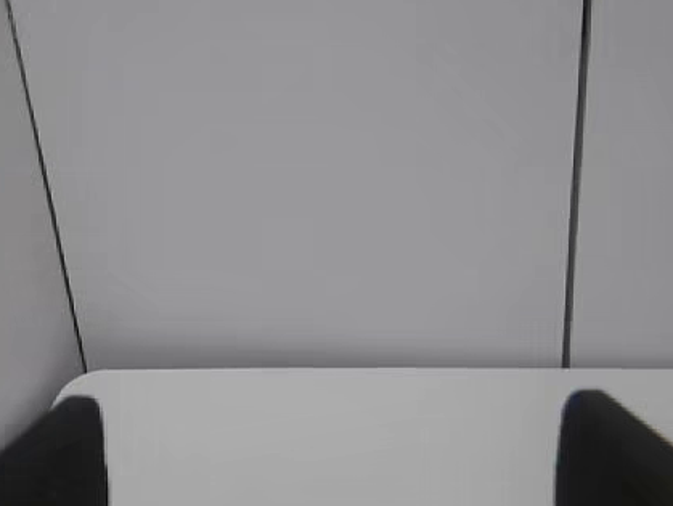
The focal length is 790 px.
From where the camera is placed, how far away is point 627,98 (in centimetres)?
53.1

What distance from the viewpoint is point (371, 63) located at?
1.737ft

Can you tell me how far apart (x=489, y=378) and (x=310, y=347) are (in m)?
0.139

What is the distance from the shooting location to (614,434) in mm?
102

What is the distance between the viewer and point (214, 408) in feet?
1.894

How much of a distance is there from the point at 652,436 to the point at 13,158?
533 mm

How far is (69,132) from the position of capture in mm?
563

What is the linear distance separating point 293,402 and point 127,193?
0.196m

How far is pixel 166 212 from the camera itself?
58.6 centimetres

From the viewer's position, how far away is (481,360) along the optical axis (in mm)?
621

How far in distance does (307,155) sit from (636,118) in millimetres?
224

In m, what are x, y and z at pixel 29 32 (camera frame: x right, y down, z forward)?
(-0.211, -0.151, 0.535)

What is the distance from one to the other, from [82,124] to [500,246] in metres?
0.315

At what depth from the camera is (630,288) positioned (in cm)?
59.0

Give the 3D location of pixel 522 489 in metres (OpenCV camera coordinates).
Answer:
(0.110, 0.139, 0.479)

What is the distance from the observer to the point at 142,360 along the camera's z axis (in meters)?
0.646

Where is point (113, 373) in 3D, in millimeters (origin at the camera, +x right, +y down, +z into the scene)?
(-179, 96, 635)

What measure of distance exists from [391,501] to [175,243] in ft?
0.814
